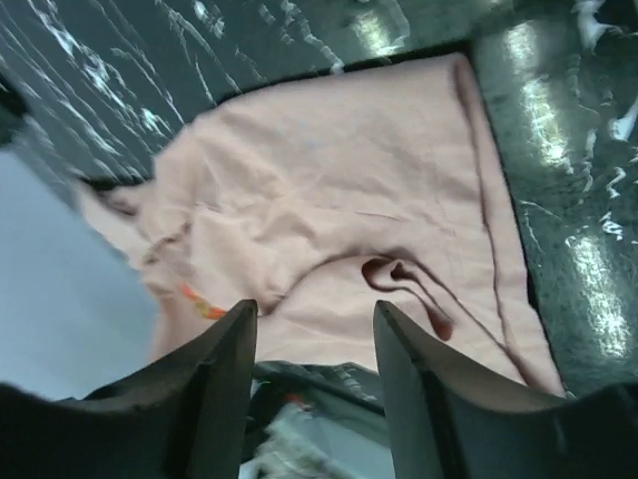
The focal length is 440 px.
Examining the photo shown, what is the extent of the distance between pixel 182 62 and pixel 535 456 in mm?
267

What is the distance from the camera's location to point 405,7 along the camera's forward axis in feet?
0.511

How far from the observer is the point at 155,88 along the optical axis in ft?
0.965

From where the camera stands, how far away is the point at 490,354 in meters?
0.273

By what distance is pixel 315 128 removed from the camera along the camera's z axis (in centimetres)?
22.8

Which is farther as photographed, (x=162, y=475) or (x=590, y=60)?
(x=590, y=60)

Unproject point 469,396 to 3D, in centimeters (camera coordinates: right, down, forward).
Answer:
(2.4, 2.5, 6.7)

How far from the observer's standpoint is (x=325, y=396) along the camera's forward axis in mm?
617

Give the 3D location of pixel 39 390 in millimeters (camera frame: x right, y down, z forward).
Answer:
(-510, 275, 781)

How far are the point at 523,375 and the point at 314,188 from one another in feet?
0.582

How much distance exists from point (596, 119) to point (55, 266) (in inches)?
34.24

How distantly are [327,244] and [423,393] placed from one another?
0.668ft

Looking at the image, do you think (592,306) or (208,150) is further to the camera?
(208,150)

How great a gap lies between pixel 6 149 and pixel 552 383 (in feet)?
2.675

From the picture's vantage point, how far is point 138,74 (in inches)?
11.61

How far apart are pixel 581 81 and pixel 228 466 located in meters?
0.153

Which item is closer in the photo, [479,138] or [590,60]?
[590,60]

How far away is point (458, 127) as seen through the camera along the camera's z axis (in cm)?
17.2

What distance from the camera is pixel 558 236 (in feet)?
0.612

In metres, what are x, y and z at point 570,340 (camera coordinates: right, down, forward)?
(0.134, 0.054, 0.229)

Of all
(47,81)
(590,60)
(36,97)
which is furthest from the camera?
(36,97)

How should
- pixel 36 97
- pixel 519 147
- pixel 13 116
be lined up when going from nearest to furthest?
1. pixel 519 147
2. pixel 36 97
3. pixel 13 116

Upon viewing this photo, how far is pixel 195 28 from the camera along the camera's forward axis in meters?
0.229
